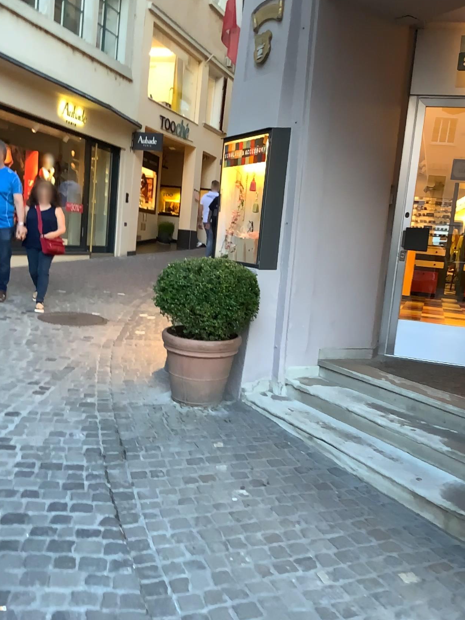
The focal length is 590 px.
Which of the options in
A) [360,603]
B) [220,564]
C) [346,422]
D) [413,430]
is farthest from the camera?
[346,422]

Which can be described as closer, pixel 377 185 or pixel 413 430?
pixel 413 430

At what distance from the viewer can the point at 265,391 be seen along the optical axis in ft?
13.8

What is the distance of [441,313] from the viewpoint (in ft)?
15.8

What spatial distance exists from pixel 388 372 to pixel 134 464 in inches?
78.5

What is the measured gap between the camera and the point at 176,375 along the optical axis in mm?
4069

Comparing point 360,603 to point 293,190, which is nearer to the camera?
point 360,603

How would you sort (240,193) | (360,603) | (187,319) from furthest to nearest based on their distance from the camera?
(240,193) → (187,319) → (360,603)

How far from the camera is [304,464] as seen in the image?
328 centimetres

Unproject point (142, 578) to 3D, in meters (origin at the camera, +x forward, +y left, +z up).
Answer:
(2.13, 0.32, -0.96)

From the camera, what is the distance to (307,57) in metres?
3.99

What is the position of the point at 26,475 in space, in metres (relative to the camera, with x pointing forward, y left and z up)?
(2.81, 0.97, -0.78)

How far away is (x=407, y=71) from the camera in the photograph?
4.50 metres

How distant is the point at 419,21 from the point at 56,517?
13.7ft

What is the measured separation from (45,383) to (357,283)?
94.3 inches

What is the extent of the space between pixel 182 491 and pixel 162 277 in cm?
161

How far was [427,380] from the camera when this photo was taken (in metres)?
3.97

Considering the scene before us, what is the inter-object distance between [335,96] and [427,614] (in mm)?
3275

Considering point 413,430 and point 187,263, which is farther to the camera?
point 187,263

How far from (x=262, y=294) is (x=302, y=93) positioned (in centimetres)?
140

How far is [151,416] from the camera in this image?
12.4 ft

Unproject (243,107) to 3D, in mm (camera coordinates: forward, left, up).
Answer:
(4461, -82, 1520)

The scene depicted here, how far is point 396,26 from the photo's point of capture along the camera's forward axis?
172 inches
